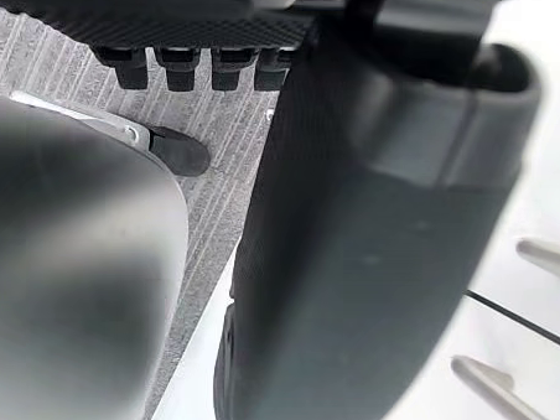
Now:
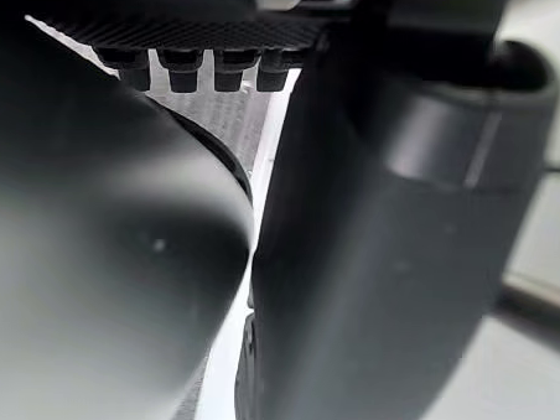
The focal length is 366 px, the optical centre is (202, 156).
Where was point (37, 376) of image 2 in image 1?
out of view
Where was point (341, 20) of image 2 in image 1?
on the gripper
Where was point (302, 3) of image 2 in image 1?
on the gripper
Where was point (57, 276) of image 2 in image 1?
out of view
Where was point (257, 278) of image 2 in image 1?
on the gripper
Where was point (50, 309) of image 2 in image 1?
out of view
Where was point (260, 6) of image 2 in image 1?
on the gripper
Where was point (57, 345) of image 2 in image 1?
out of view
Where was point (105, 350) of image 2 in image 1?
out of view
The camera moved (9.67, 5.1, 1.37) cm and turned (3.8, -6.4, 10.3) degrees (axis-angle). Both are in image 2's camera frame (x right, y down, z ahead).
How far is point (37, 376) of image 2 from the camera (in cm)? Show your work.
Same point in image 1: out of view, so can't triangulate
Estimated depth: about 5.6 cm
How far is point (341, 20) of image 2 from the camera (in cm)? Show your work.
Same point in image 1: it moves with the camera, so can't triangulate
Estimated depth: about 5.9 cm
